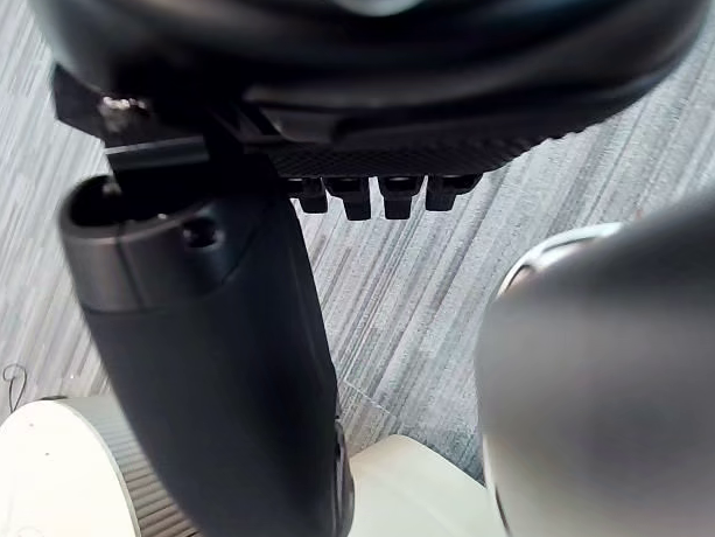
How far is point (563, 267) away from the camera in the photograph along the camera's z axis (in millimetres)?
159

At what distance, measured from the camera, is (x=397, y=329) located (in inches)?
24.38

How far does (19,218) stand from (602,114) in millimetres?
2008

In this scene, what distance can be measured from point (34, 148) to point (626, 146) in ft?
6.71

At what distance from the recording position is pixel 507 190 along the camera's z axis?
0.57 m

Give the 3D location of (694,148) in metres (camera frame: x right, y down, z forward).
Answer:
(0.456, -0.162, 0.464)

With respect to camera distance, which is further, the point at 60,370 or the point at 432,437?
the point at 60,370

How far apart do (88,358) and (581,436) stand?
1.29 metres

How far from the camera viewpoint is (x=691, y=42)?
0.05 meters

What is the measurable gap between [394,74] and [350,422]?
66.2 cm

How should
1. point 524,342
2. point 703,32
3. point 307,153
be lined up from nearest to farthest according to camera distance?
point 307,153
point 524,342
point 703,32

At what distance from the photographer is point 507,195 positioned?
56.6 cm

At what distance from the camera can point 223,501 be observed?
0.06 meters

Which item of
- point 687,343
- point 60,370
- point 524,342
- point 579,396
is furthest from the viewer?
point 60,370

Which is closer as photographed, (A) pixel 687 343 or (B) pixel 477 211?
(A) pixel 687 343

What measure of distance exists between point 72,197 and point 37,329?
1598 mm

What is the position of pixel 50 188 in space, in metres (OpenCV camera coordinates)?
(-1.178, -0.307, 1.345)

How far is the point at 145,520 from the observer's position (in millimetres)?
506

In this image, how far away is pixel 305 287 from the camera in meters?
0.07

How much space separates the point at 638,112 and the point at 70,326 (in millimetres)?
1518

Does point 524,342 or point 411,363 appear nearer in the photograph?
point 524,342

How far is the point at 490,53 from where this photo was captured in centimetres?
4.4

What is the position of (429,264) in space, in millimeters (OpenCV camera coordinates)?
(127, -7, 610)
